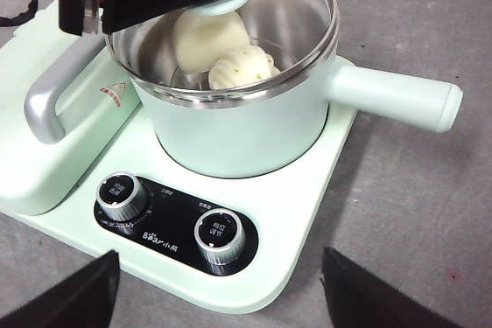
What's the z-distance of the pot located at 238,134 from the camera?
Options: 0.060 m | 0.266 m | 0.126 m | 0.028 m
0.266 m
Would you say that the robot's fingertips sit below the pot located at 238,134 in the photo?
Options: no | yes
yes
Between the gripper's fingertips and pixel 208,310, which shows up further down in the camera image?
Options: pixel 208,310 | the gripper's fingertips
pixel 208,310
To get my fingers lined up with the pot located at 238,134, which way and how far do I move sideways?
0.013 m to the right
